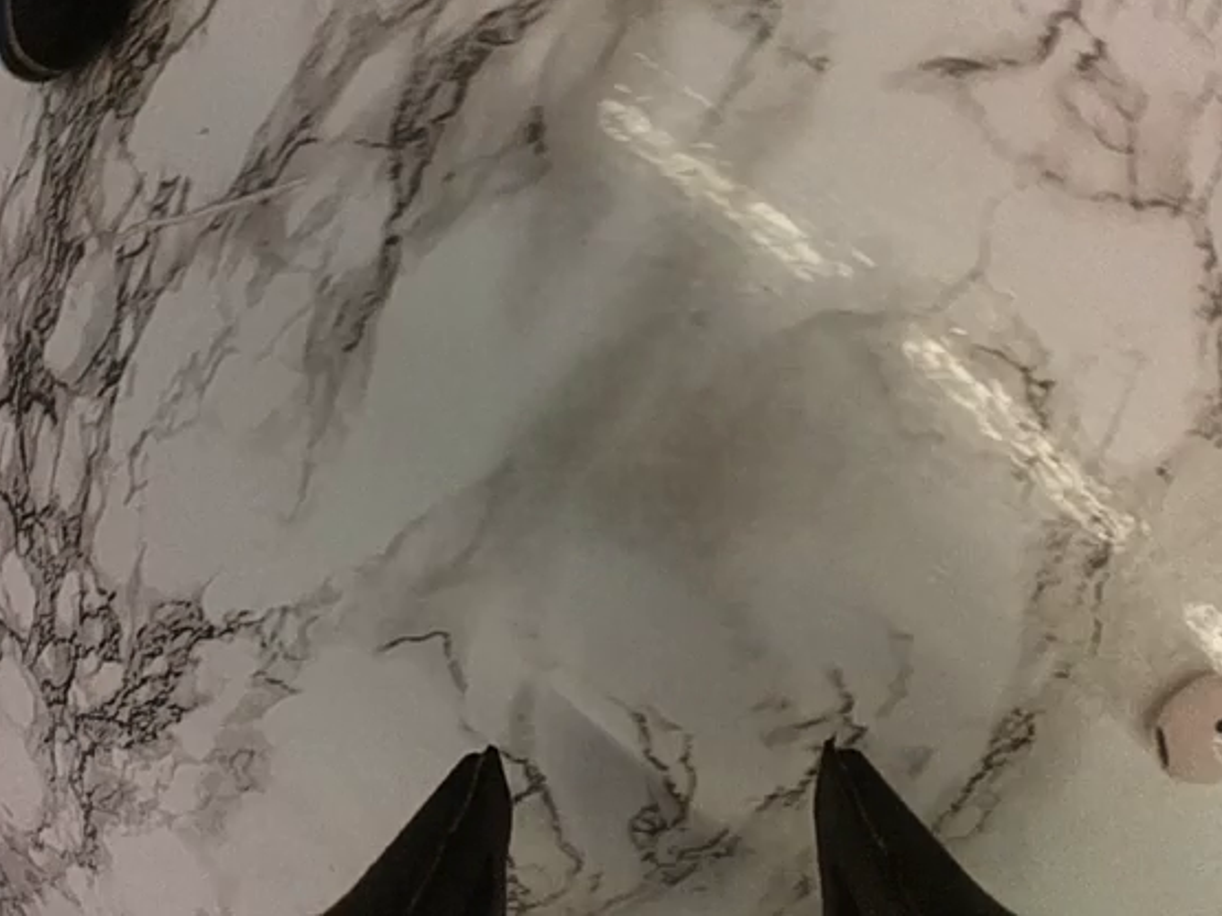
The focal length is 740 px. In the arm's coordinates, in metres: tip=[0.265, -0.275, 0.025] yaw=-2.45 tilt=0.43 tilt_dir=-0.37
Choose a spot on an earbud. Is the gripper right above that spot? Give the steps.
Earbud: at (1209, 723)
Spot straight below the gripper: (685, 733)
Gap right in the picture ≈ 0.086 m
Gap up in the picture ≈ 0.002 m
Picture right, in the arm's axes = (cos(yaw), sin(yaw)) = (cos(-2.45), sin(-2.45)) = (-0.770, -0.638)
Picture up, in the arm's axes = (-sin(yaw), cos(yaw)) = (0.638, -0.770)
Move = gap right * picture right + gap up * picture up = 0.086 * (-0.770, -0.638) + 0.002 * (0.638, -0.770) = (-0.065, -0.056) m
Goal = tip + move = (0.265, -0.275) + (-0.065, -0.056) = (0.200, -0.331) m
Distance to move = sqrt((-0.065)^2 + (-0.056)^2) = 0.086 m
Lined up (within 0.02 m)? 0.086 >= 0.02, so no
